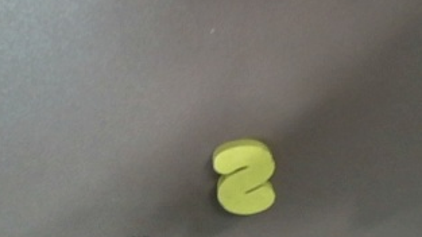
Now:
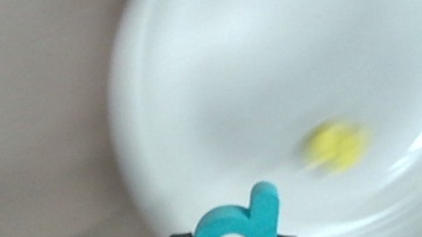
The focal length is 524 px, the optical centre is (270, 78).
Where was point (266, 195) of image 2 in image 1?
moved
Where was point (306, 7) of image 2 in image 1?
out of view
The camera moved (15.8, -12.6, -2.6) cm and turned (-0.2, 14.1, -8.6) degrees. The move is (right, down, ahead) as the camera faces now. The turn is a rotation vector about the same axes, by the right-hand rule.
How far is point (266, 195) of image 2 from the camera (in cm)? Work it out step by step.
Match in image 1: it moved, so can't triangulate
Depth ~ 14.9 cm
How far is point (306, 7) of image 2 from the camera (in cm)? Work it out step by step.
Match in image 1: out of view, so can't triangulate
Depth ~ 22.6 cm
